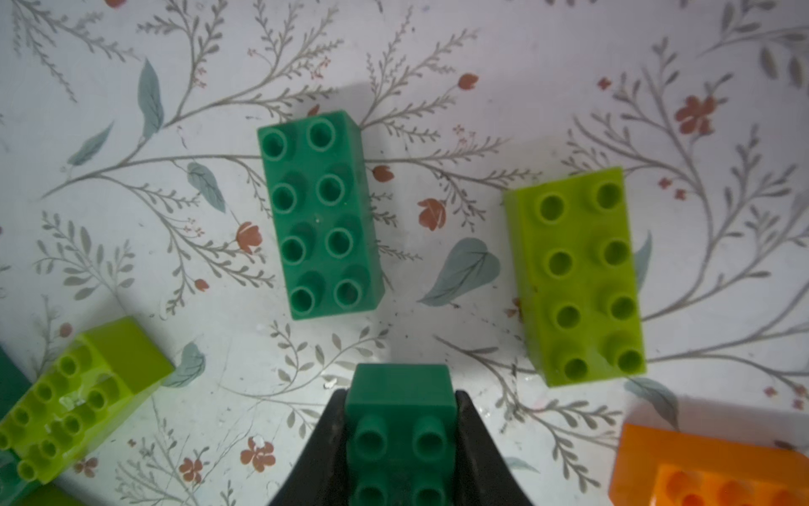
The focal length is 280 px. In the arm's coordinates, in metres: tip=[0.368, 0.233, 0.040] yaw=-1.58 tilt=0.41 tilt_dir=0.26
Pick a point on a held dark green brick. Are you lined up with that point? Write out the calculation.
Held dark green brick: pixel (401, 438)
Going straight down, the gripper lands at: (403, 409)
Error right in the image ≈ 0.002 m
Error up in the image ≈ 0.002 m
Image right, in the arm's axes = (cos(yaw), sin(yaw)) = (cos(-1.58), sin(-1.58)) = (-0.009, -1.000)
Image up, in the arm's axes = (-sin(yaw), cos(yaw)) = (1.000, -0.009)
Move = error right × image right + error up × image up = 0.002 × (-0.009, -1.000) + 0.002 × (1.000, -0.009) = (0.002, -0.002) m
Target = tip + move = (0.368, 0.233) + (0.002, -0.002) = (0.370, 0.231) m
Length of the move = √(0.002² + (-0.002)²) = 0.003 m
Lined up (within 0.02 m)? 0.003 < 0.02, so yes
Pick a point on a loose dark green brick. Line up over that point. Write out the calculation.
Loose dark green brick: pixel (319, 215)
Going straight down, the gripper lands at: (403, 409)
Error right in the image ≈ -0.030 m
Error up in the image ≈ 0.061 m
Image right, in the arm's axes = (cos(yaw), sin(yaw)) = (cos(-1.58), sin(-1.58)) = (-0.009, -1.000)
Image up, in the arm's axes = (-sin(yaw), cos(yaw)) = (1.000, -0.009)
Move = error right × image right + error up × image up = -0.030 × (-0.009, -1.000) + 0.061 × (1.000, -0.009) = (0.061, 0.029) m
Target = tip + move = (0.368, 0.233) + (0.061, 0.029) = (0.429, 0.262) m
Length of the move = √(0.061² + 0.029²) = 0.068 m
Already lined up (within 0.02 m)? 0.068 ≥ 0.02, so no
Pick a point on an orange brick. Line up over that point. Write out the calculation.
Orange brick: pixel (709, 469)
Going straight down, the gripper lands at: (403, 409)
Error right in the image ≈ 0.103 m
Error up in the image ≈ -0.018 m
Image right, in the arm's axes = (cos(yaw), sin(yaw)) = (cos(-1.58), sin(-1.58)) = (-0.009, -1.000)
Image up, in the arm's axes = (-sin(yaw), cos(yaw)) = (1.000, -0.009)
Move = error right × image right + error up × image up = 0.103 × (-0.009, -1.000) + (-0.018) × (1.000, -0.009) = (-0.019, -0.103) m
Target = tip + move = (0.368, 0.233) + (-0.019, -0.103) = (0.349, 0.130) m
Length of the move = √((-0.019)² + (-0.103)²) = 0.105 m
Already lined up (within 0.02 m)? 0.105 ≥ 0.02, so no
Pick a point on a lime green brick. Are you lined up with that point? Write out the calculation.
Lime green brick: pixel (573, 275)
Going straight down, the gripper lands at: (403, 409)
Error right in the image ≈ 0.054 m
Error up in the image ≈ 0.043 m
Image right, in the arm's axes = (cos(yaw), sin(yaw)) = (cos(-1.58), sin(-1.58)) = (-0.009, -1.000)
Image up, in the arm's axes = (-sin(yaw), cos(yaw)) = (1.000, -0.009)
Move = error right × image right + error up × image up = 0.054 × (-0.009, -1.000) + 0.043 × (1.000, -0.009) = (0.043, -0.054) m
Target = tip + move = (0.368, 0.233) + (0.043, -0.054) = (0.411, 0.179) m
Length of the move = √(0.043² + (-0.054)²) = 0.069 m
Lined up (within 0.02 m)? 0.069 ≥ 0.02, so no
